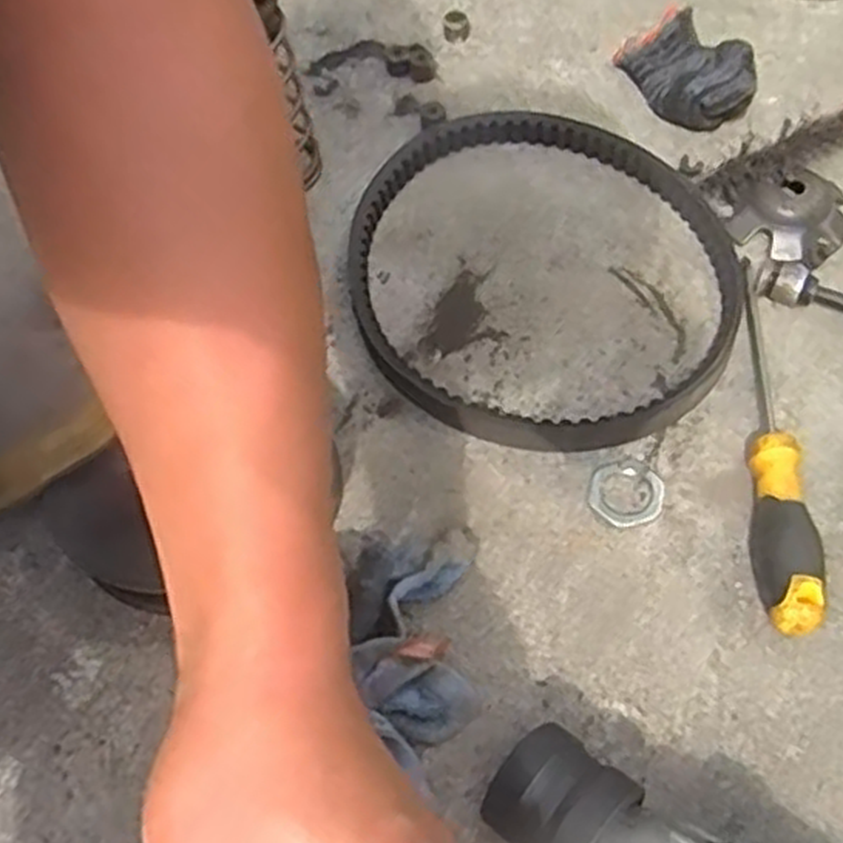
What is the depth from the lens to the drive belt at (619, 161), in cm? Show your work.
Edge pixels: (346, 280), (744, 280)
Physical size parallel to the image plane ≈ 24.3 cm
Size in pixels = 744 - 346 = 398 px
Focal length ≈ 890 px
Distance = focal length × physical size / size in pixels = 890 × 24.3 / 398 = 54.3 cm
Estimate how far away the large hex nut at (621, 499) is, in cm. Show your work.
Edge pixels: (587, 494), (665, 494)
Physical size parallel to the image plane ≈ 4.2 cm
Size in pixels = 665 - 587 = 78 px
Distance = focal length × physical size / size in pixels = 890 × 4.2 / 78 = 47.9 cm
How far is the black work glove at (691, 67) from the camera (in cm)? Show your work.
Edge pixels: (657, 23), (738, 119)
Physical size parallel to the image plane ≈ 8.7 cm
Size in pixels = √((738 - 657)² + (119 - 23)²) = 126 px
Distance = focal length × physical size / size in pixels = 890 × 8.7 / 126 = 61.5 cm
